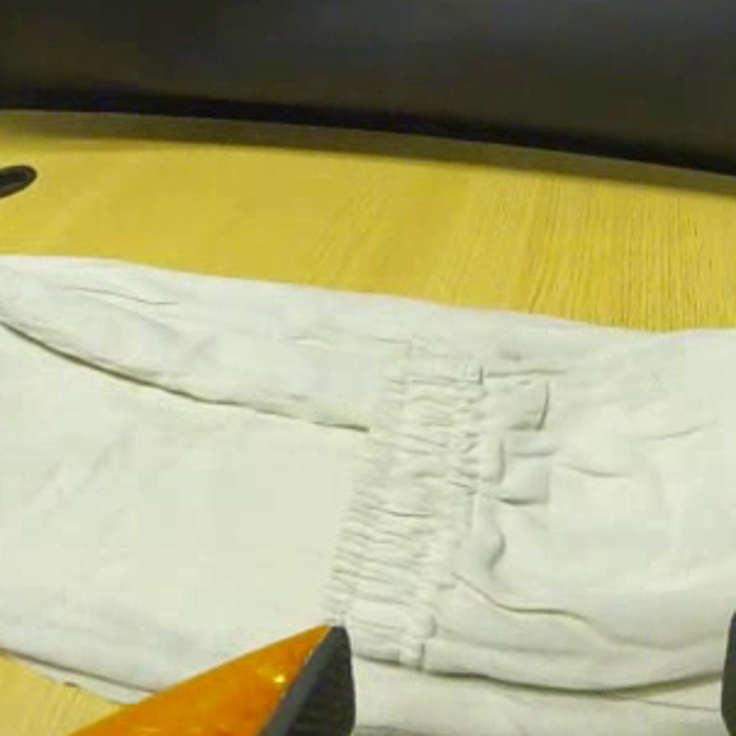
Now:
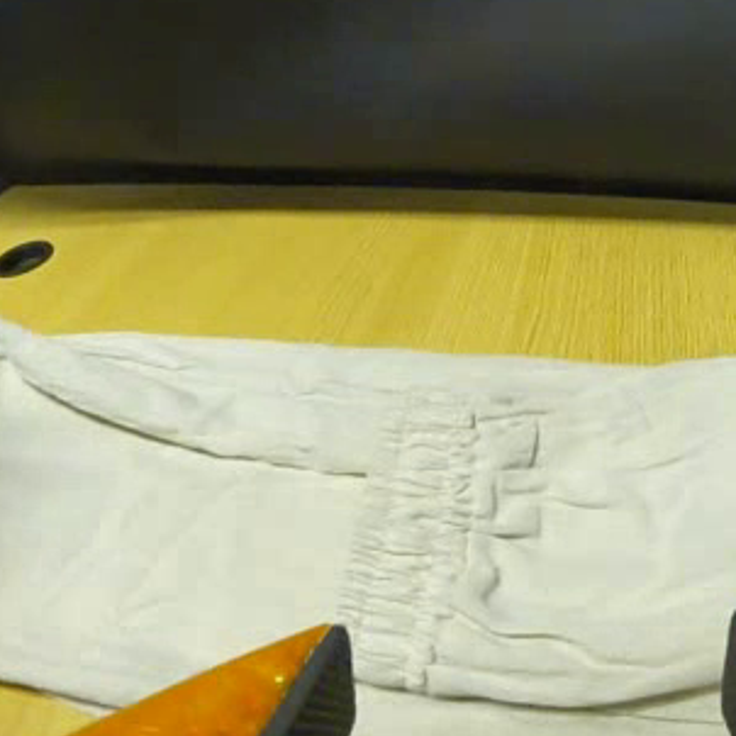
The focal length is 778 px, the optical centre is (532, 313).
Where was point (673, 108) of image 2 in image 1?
[696, 75]
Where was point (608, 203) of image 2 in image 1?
[616, 167]
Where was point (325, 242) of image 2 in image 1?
[322, 186]
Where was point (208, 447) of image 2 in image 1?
[190, 389]
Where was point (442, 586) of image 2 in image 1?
[445, 552]
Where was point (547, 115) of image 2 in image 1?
[565, 72]
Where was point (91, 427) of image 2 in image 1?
[63, 366]
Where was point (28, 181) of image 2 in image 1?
[15, 105]
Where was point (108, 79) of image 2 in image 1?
[111, 4]
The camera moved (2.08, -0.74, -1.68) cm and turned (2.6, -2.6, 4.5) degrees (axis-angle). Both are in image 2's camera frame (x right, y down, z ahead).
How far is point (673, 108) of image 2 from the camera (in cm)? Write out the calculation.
Match in image 1: (696, 75)
Lens distortion: too large to triangulate
Estimated depth ~ 49.7 cm
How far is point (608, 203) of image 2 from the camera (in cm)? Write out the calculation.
Match in image 1: (616, 167)
Lens distortion: too large to triangulate
Estimated depth ~ 57.3 cm
